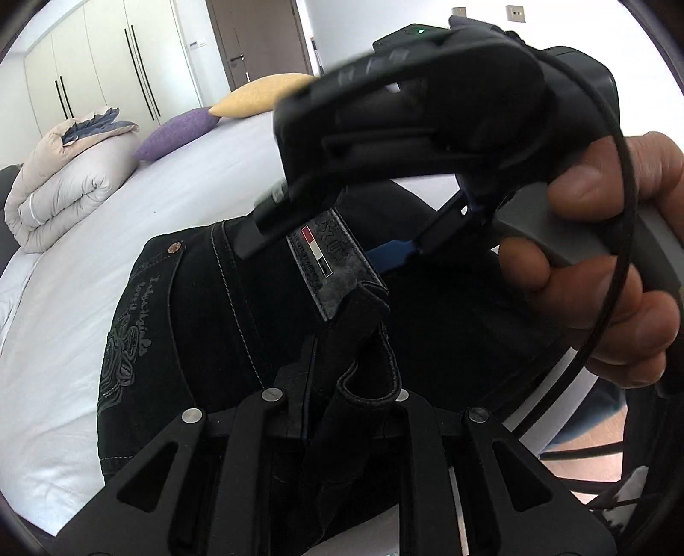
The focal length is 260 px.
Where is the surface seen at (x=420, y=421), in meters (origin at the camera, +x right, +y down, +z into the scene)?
(0.023, 0.041, 0.064)

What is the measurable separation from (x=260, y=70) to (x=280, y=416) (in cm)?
320.7

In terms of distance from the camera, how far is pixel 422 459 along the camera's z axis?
4.9 centimetres

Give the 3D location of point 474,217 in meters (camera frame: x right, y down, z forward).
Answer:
(0.068, -0.028, 0.117)

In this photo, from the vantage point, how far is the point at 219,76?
6.535ft

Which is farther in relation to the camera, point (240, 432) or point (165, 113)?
point (165, 113)

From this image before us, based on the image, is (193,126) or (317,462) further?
(193,126)

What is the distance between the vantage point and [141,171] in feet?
2.821

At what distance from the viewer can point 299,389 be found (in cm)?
8.0

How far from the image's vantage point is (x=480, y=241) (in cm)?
13.1

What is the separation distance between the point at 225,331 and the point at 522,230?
7.14 inches

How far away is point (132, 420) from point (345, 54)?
9.575 feet

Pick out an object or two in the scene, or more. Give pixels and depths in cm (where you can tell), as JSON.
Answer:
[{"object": "purple cushion", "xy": [177, 132], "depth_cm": 86.3}, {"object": "grey leather label", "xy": [329, 265]}, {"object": "yellow cushion", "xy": [260, 94], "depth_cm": 84.3}, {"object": "rolled beige duvet", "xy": [64, 180]}, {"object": "black jeans", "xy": [179, 324], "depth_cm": 17.1}, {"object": "white bed", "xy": [179, 197]}]

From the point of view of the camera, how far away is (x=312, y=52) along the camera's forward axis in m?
2.196

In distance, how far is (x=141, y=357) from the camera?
6.23 inches

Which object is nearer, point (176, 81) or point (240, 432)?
point (240, 432)

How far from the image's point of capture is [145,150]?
0.842m

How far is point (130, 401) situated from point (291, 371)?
0.162 meters
